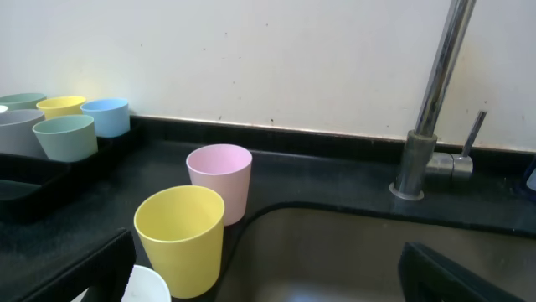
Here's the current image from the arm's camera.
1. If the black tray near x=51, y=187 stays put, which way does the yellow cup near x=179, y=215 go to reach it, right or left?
left
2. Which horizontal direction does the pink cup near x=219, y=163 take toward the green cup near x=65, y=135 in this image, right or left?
left
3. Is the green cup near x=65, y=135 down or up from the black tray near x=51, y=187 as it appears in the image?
up
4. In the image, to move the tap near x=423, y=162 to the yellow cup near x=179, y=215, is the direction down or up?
down
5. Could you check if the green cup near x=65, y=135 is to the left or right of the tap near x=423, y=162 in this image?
left
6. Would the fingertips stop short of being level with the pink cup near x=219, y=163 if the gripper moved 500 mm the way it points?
No
